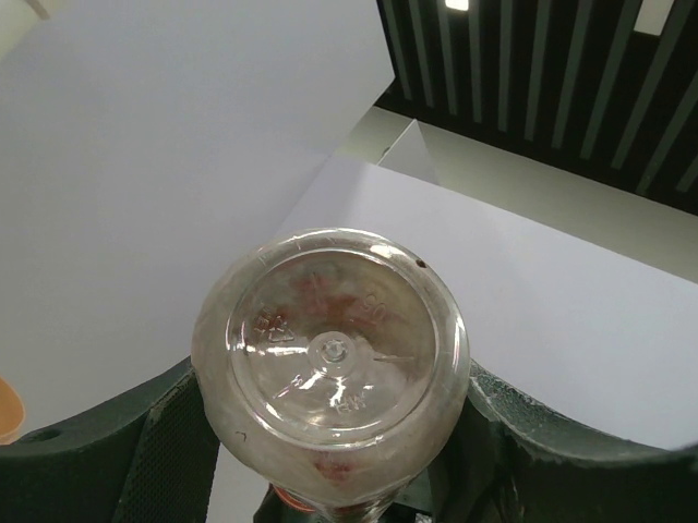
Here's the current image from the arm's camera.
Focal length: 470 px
How far does the camera sit from the spot at pixel [568, 108]? Round it. -> 216 cm
Who's farther from the camera here, the spot at pixel [387, 24] or the spot at pixel [134, 46]? -> The spot at pixel [387, 24]
camera to the spot at pixel [422, 268] distance pls
Round it. -> 10 cm
